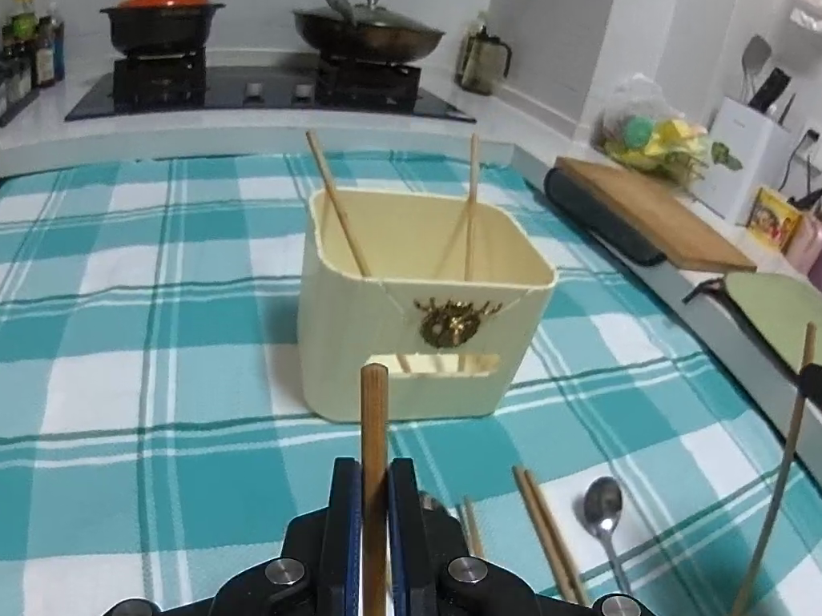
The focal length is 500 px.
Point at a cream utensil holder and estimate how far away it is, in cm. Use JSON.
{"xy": [463, 336], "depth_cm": 30.6}
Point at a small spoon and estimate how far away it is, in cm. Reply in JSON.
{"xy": [602, 505], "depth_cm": 29.7}
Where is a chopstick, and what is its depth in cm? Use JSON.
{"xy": [374, 383], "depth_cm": 13.4}
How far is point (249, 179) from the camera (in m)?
0.628
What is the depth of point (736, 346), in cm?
44.4
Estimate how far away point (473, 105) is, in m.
1.009
